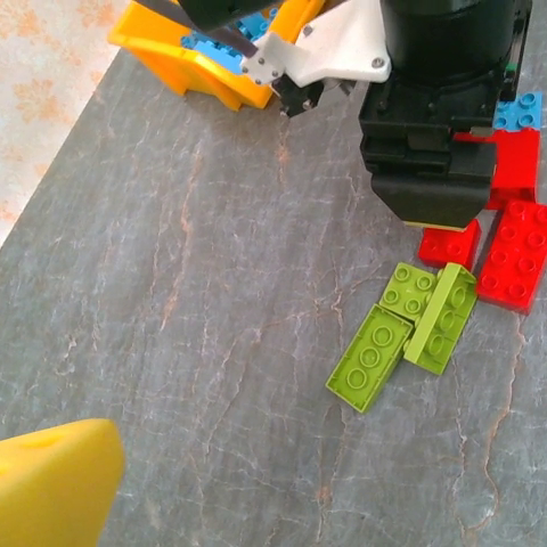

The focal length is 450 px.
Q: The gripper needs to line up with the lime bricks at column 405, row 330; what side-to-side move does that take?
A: right by 4.0 cm
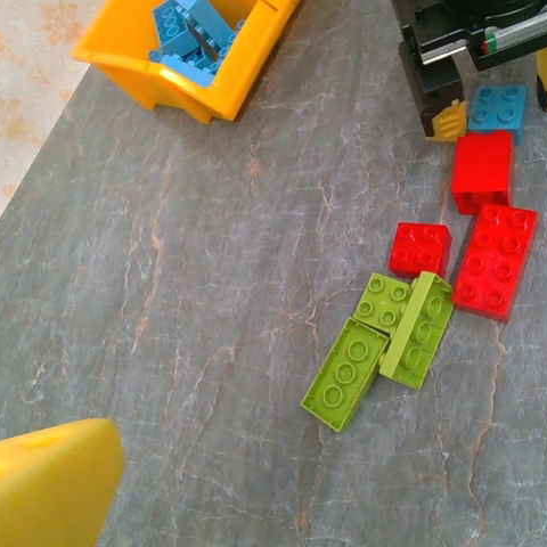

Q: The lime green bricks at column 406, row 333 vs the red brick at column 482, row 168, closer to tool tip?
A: the lime green bricks
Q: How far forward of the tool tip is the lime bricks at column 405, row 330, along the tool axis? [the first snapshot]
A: ~17.4 cm
